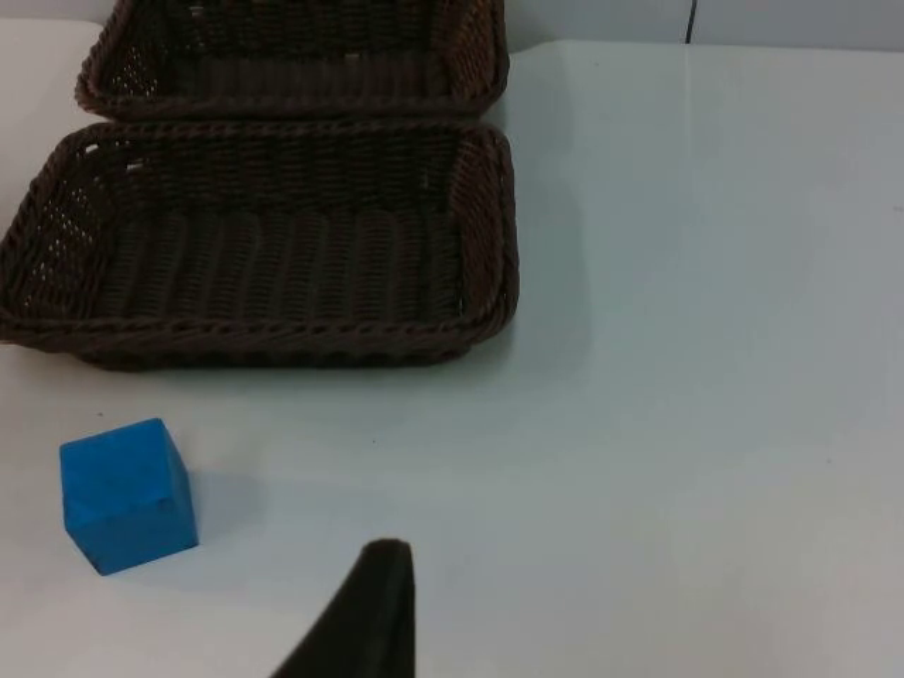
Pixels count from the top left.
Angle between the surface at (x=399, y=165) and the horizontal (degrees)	77
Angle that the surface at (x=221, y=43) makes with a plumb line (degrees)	16
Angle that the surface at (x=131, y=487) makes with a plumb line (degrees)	87
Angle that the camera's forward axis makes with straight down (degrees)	42
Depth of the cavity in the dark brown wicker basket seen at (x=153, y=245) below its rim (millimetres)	51
